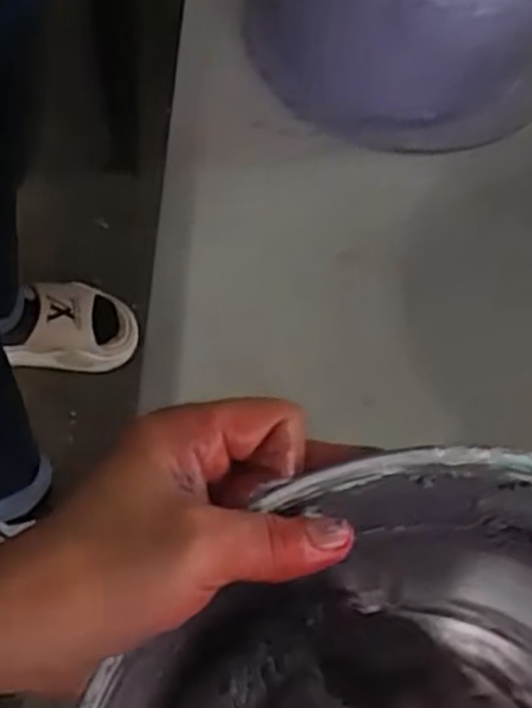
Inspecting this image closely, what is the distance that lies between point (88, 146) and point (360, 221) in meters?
1.123

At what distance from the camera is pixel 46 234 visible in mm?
1357

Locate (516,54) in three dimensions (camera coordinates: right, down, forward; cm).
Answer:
(13.9, -16.7, 52.0)

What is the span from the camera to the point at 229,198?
1.653 feet

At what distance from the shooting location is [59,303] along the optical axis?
116.2 cm

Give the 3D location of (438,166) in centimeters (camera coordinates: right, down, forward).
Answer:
(9.4, -10.3, 50.5)

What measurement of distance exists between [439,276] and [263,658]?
24.7cm

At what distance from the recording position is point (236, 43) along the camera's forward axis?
530 mm

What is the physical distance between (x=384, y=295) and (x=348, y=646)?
21.7 centimetres

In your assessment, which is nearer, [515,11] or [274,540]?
[274,540]

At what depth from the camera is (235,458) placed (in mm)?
272

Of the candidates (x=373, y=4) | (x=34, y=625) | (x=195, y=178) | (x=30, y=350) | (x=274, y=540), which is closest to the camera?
(x=34, y=625)

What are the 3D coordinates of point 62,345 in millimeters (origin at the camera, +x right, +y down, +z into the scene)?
(-278, -11, 1166)

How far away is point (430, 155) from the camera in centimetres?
51.0

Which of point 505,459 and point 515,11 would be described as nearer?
point 505,459

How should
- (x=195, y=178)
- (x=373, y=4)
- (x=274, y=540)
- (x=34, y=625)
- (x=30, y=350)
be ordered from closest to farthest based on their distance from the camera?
1. (x=34, y=625)
2. (x=274, y=540)
3. (x=373, y=4)
4. (x=195, y=178)
5. (x=30, y=350)

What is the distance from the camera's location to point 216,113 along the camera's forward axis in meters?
0.522

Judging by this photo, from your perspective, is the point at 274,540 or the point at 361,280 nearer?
the point at 274,540

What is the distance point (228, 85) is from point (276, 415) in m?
0.307

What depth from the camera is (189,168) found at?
1.673 ft

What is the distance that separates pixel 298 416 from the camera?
27.6 centimetres

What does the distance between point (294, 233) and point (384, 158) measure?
0.069 metres

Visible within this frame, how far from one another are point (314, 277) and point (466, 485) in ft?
0.666
